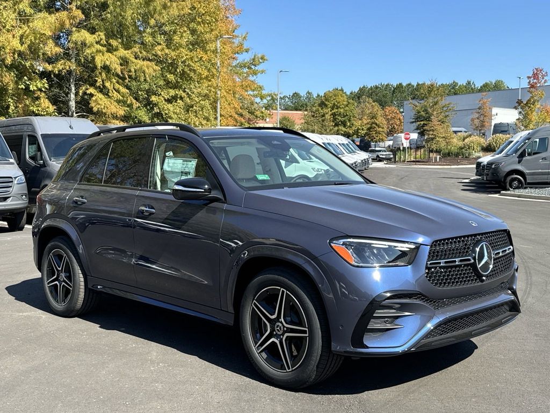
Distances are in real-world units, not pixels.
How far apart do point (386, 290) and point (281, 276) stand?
724mm

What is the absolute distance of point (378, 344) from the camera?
3629mm

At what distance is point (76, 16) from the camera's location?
21.9 m

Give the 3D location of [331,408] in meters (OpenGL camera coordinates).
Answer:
(0.36, -1.27, -3.75)

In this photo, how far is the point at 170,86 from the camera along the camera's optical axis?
28.8m

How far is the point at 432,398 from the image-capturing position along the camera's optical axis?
12.7 feet

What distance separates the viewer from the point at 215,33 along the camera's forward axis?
30.7 metres

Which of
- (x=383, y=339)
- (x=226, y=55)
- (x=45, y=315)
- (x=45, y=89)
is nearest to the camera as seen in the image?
(x=383, y=339)

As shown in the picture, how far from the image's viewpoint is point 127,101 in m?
25.0

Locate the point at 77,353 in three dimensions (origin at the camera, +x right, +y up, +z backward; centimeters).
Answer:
(-161, -119, -486)

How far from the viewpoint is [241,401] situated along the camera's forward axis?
3854 millimetres

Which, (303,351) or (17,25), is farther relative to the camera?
(17,25)

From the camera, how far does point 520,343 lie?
195 inches

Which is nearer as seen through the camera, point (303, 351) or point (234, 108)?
point (303, 351)

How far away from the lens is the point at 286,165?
5.05 m

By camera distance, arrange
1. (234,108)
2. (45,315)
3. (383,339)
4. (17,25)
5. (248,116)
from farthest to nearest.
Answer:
(248,116), (234,108), (17,25), (45,315), (383,339)

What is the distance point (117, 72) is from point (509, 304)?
72.7 ft

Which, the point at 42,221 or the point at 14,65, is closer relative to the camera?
the point at 42,221

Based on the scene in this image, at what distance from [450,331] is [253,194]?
1639 millimetres

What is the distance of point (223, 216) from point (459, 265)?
66.2 inches

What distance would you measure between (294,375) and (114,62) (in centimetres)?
2113

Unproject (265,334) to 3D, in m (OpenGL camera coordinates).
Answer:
(-0.07, -0.89, -4.15)

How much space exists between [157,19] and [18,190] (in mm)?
15385
